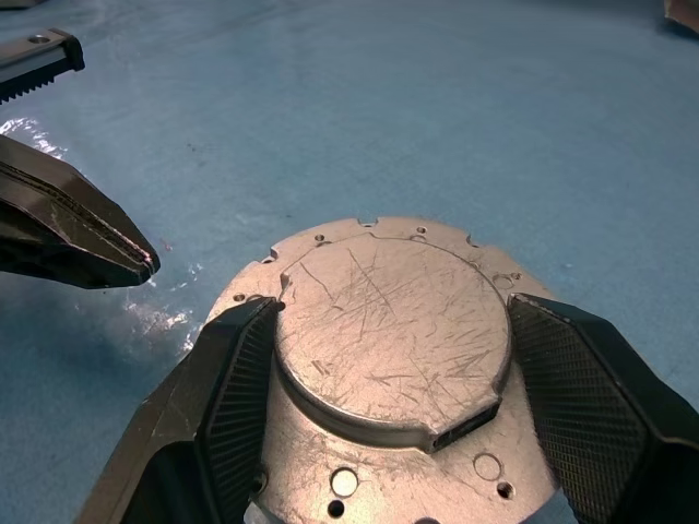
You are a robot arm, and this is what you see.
Q: What's the straight distance from the point at column 248, row 202 over to the point at column 352, row 26 in mm? A rough figure will do. Leave out the unit.
A: 288
Q: How much distance lies between the point at column 615, row 198 and the point at column 412, row 488, point to point in mm? A rough figure will do. Leave out the unit.
A: 190
Q: What's the distance to the point at column 453, row 386 from the camera position in mm? A rough figure will do. Leave out the unit.
A: 86
Q: Which is further into the scene, the point at column 380, row 258 or the point at column 615, row 198?
A: point at column 615, row 198
Q: Which is the more faraway one, the point at column 92, row 421 or the point at column 352, row 26?
A: point at column 352, row 26
Q: Now determine: the point at column 412, row 488 or the point at column 248, row 202, which is farther from the camera?
A: point at column 248, row 202
Q: Estimate the distance that separates the point at column 380, row 258 and the point at column 92, row 421. (Unit: mm) A rough figure will do. Leave out the unit.
A: 111
